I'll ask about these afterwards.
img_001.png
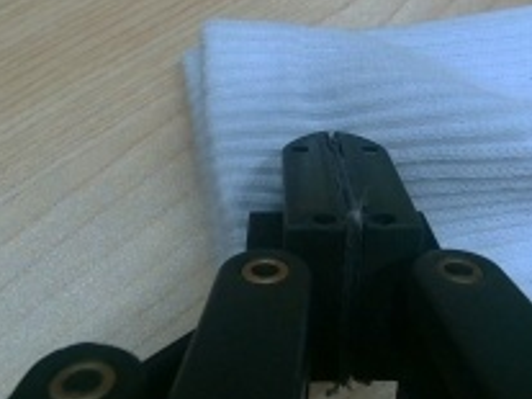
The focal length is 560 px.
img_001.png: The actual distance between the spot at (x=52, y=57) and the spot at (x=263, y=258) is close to 8.8 centimetres.
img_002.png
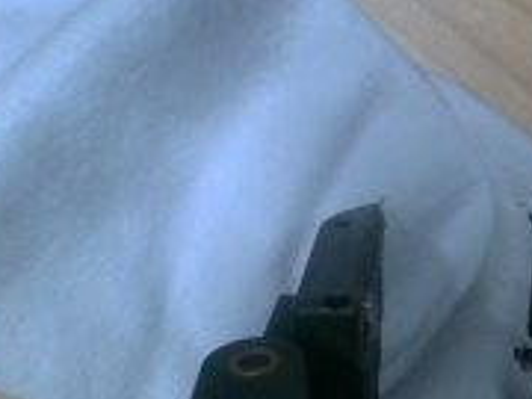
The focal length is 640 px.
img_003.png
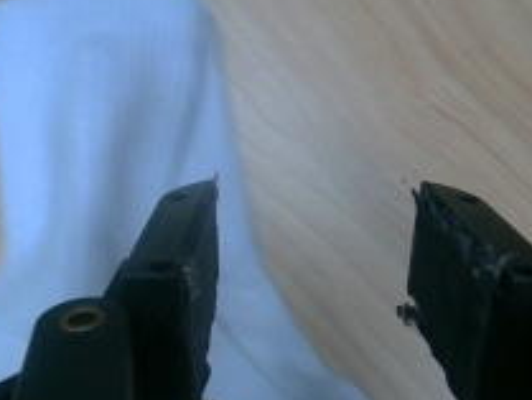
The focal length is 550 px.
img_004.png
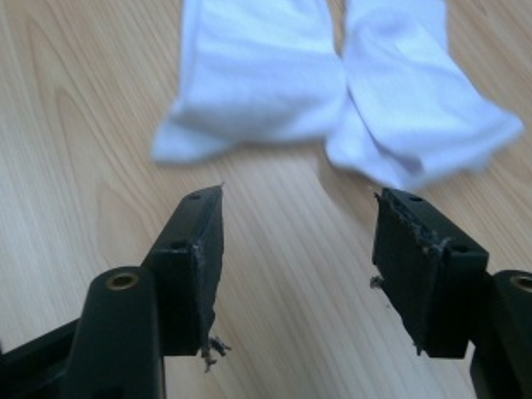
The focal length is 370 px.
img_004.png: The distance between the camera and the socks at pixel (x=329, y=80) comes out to 20.9 centimetres.
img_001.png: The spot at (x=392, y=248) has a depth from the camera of 7.7 centimetres.
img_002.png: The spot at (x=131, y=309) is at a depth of 11.9 centimetres.
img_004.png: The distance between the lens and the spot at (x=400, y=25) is 24.6 centimetres.
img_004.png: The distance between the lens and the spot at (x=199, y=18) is 22.1 centimetres.
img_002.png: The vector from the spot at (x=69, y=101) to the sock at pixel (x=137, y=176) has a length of 1.5 centimetres.
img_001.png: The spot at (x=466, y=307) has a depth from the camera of 6.6 centimetres.
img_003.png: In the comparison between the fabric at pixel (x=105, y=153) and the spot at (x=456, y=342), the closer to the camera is the spot at (x=456, y=342).
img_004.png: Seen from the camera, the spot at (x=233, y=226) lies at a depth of 18.5 centimetres.
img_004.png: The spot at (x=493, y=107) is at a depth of 21.4 centimetres.
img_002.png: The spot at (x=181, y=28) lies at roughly 11.4 centimetres from the camera.
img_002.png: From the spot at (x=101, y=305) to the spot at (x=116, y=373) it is 1.9 centimetres.
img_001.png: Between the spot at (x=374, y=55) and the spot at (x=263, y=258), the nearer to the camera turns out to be the spot at (x=263, y=258).
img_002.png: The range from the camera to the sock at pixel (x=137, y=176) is 11.2 centimetres.
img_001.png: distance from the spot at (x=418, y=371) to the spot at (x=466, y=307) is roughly 1.3 centimetres
